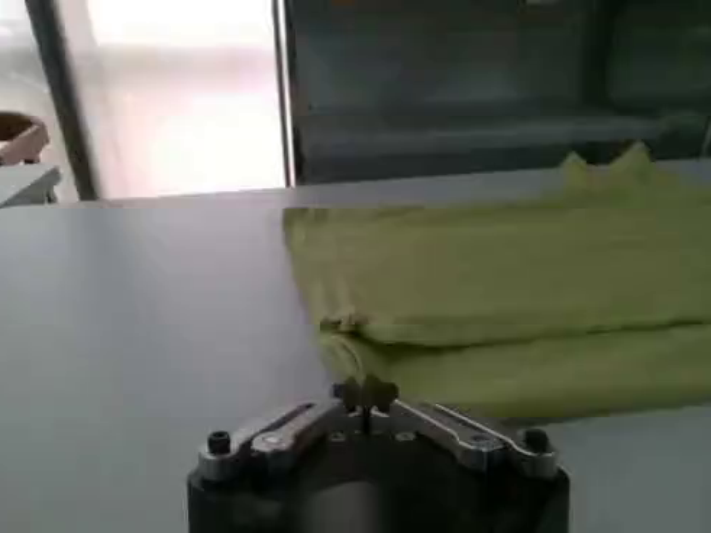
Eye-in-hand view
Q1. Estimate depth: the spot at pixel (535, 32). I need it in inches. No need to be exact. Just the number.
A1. 55

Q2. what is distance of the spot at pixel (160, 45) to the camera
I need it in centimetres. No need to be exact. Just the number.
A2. 145

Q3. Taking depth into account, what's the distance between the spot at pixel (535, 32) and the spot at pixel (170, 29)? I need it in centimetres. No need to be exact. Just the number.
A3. 109

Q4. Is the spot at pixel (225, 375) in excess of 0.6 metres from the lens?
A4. no

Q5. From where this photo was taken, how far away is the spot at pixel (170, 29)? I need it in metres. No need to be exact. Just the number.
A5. 1.43

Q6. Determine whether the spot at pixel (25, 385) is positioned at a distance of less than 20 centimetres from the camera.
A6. no

